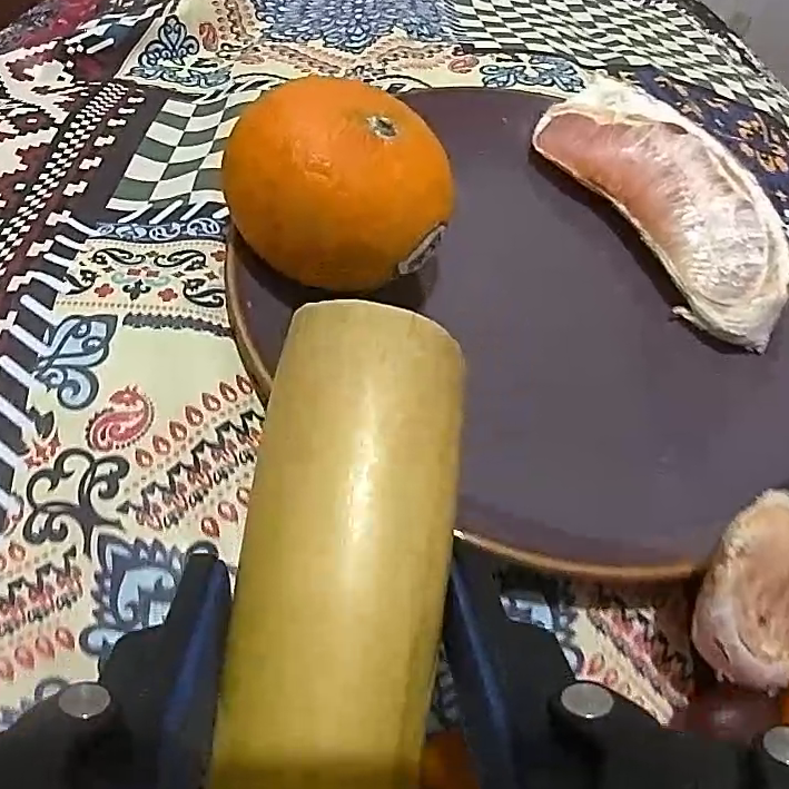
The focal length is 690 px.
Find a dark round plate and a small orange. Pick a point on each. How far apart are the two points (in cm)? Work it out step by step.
Dark round plate: at (618, 436), depth ≈ 16.8 cm
Small orange: at (339, 185), depth ≈ 15.7 cm
Offset across the image ≈ 9.4 cm
Depth offset = 16.8 − 15.7 = 1.1 cm
Straight-line distance = √(offset across the image² + depth offset²) = √(9.4² + 1.1²) = 9.5 cm
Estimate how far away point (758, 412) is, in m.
0.174
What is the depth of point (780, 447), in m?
0.162
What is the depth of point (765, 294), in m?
0.178
